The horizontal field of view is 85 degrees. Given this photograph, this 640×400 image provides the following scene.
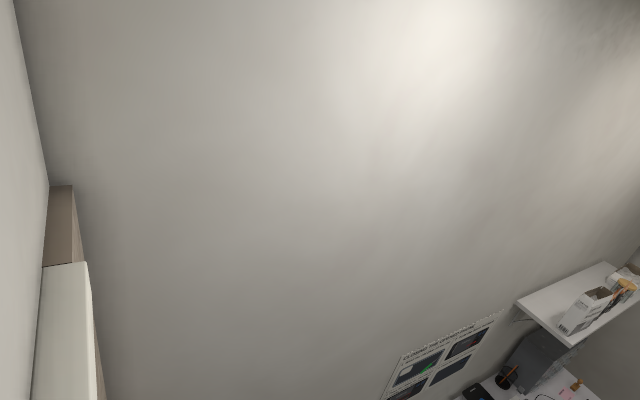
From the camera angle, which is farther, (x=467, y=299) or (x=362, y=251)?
(x=467, y=299)

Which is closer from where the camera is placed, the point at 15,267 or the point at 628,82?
the point at 15,267

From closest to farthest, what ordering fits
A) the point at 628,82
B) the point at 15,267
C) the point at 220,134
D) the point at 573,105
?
the point at 15,267
the point at 220,134
the point at 573,105
the point at 628,82

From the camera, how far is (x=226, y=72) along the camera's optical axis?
0.40 meters

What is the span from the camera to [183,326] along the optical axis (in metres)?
0.58

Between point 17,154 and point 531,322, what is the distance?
2.23m

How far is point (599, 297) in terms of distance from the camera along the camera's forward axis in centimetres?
138.6

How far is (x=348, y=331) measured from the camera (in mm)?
880

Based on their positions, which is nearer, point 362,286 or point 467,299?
point 362,286

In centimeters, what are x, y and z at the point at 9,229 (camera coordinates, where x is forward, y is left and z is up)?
(19.8, 17.7, -1.7)

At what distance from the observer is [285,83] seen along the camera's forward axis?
44.4 centimetres

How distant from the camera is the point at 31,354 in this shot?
215 millimetres

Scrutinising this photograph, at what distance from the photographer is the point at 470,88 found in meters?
0.63

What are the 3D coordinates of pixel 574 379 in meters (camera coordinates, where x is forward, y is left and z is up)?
(2.087, -1.524, -1.075)

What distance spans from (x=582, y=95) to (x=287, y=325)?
886mm

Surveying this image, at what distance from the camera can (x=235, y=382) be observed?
0.74m

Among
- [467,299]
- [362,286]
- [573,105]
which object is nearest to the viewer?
[362,286]

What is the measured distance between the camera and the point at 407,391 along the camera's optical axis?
1.39m

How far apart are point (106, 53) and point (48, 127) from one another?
9.3 centimetres

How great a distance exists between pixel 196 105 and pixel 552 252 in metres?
1.50

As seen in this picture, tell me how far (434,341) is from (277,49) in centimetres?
116.3

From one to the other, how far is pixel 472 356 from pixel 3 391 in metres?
1.80

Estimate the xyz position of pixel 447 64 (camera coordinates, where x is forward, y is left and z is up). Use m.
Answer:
(0.569, -0.208, 0.221)
